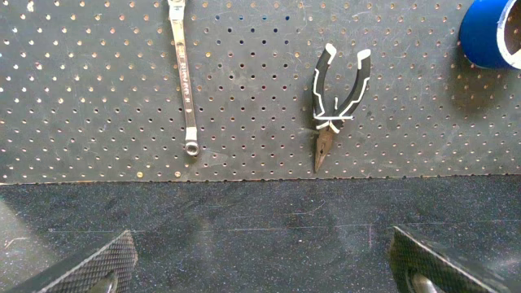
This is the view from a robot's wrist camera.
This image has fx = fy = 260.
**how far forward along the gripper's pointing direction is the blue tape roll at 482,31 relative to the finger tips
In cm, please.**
25.0

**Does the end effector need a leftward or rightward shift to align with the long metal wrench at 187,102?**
left

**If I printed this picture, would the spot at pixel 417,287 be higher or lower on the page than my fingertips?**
lower

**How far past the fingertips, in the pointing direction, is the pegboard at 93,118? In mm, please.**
229

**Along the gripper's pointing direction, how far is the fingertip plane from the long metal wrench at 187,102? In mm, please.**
238

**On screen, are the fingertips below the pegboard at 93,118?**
yes

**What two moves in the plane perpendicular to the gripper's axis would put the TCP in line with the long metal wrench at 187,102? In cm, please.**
left by 9.9 / down by 2.1

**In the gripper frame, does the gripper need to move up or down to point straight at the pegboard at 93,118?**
down

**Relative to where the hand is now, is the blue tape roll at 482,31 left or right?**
right

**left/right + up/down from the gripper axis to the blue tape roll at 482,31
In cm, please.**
right by 22.6 / up by 6.0

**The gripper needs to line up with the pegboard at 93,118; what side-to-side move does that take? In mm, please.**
left by 221

